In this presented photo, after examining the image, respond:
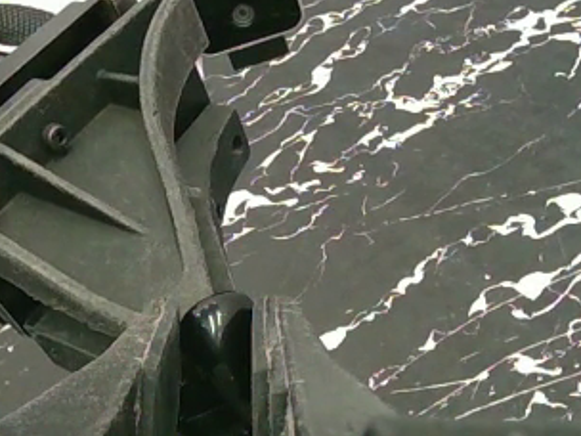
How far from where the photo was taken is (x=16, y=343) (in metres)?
0.440

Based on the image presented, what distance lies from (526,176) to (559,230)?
4.6 centimetres

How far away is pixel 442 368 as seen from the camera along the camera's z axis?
36.3cm

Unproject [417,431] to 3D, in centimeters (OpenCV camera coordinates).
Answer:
(0.6, 1.0, 3.5)

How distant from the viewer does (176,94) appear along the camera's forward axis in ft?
0.710

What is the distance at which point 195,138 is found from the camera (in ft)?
0.767

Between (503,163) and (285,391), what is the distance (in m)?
0.383

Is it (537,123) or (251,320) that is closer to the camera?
(251,320)

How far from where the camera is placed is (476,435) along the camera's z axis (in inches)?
1.37

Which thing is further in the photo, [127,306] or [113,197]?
[113,197]

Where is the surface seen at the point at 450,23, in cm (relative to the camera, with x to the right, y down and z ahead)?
(12.0, -14.6, 57.2)

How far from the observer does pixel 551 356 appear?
13.95 inches

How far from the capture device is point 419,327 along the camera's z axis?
0.382m

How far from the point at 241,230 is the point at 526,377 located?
19.1cm

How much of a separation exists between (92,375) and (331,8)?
56.8 cm

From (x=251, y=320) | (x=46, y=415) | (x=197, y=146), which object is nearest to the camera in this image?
(x=46, y=415)

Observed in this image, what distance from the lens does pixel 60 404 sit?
88 mm

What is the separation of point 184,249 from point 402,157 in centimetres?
32.6

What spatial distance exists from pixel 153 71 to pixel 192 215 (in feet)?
0.159

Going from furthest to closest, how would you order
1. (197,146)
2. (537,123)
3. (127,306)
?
(537,123) → (197,146) → (127,306)

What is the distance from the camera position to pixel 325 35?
1.969ft

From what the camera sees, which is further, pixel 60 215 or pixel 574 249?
pixel 574 249

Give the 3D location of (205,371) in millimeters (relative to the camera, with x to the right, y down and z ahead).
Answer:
(-16, 29, 142)
